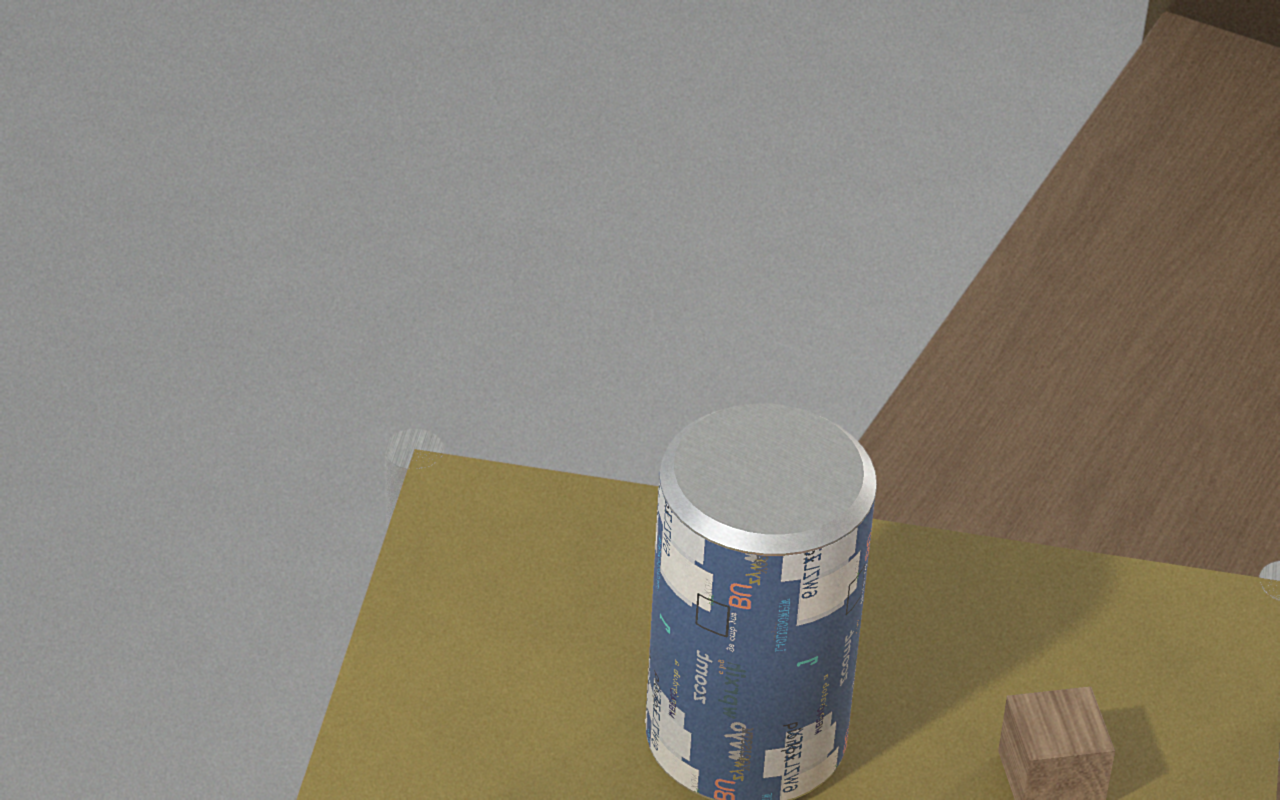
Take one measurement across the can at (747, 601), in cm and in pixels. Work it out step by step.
Physical span: about 6.4 cm
Opposite edges: (653, 596), (861, 608)
Apparent span = sqrt((861 - 653)^2 + (608 - 596)^2) = 208 px
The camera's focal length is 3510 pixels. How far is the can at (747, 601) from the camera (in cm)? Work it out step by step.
Depth = focal length * physical span / apparent span = 3510 * 6.4 / 208 = 108.0 cm
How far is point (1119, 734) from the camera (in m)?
1.156
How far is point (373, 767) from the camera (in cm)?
113.4
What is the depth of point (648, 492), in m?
1.233
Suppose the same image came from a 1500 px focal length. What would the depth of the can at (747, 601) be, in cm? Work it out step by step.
Depth = focal length * physical span / apparent span = 1500 * 6.4 / 208 = 46.2 cm
